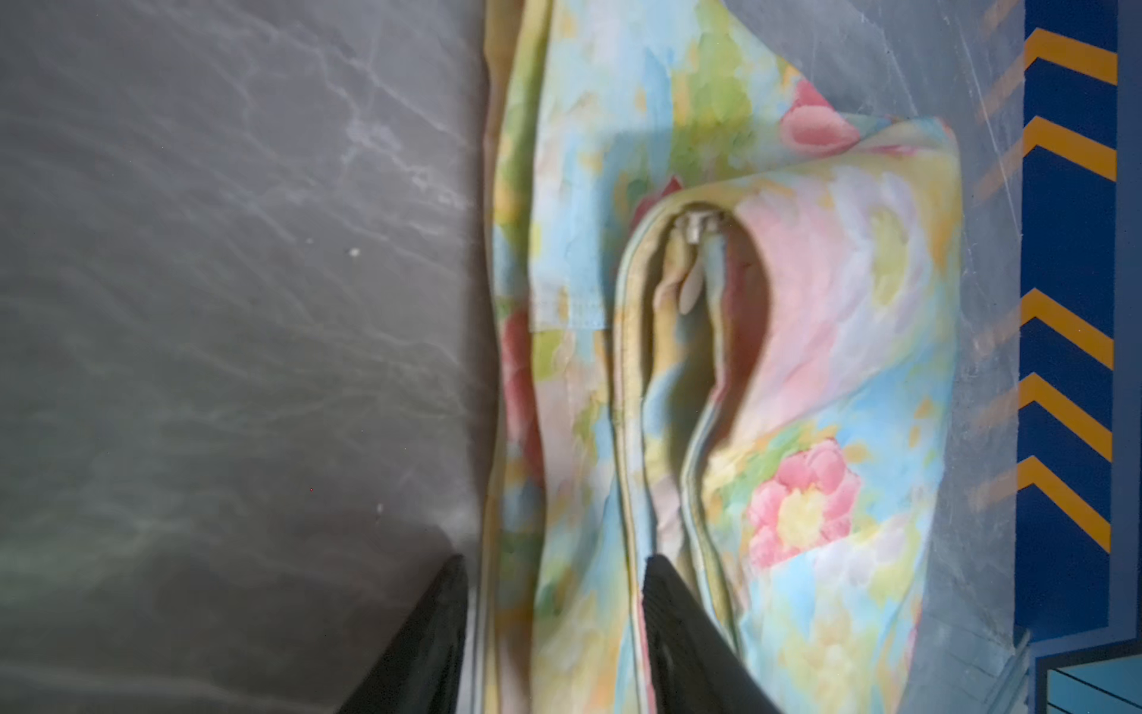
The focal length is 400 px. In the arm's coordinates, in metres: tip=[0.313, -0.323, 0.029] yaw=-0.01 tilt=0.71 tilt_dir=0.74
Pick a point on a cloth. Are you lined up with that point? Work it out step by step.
Cloth: at (727, 363)
Where the gripper would land if it went straight down: (548, 577)
Error right in the picture ≈ 0.036 m
Error up in the picture ≈ 0.047 m
Picture right, in the arm's axes = (cos(yaw), sin(yaw)) = (cos(-0.01), sin(-0.01)) = (1.000, -0.010)
Picture up, in the arm's axes = (-sin(yaw), cos(yaw)) = (0.010, 1.000)
Move = error right × picture right + error up × picture up = 0.036 × (1.000, -0.010) + 0.047 × (0.010, 1.000) = (0.036, 0.047) m
Target = tip + move = (0.313, -0.323) + (0.036, 0.047) = (0.349, -0.276) m
Length of the move = √(0.036² + 0.047²) = 0.059 m
Lined up (within 0.02 m)? 0.059 ≥ 0.02, so no
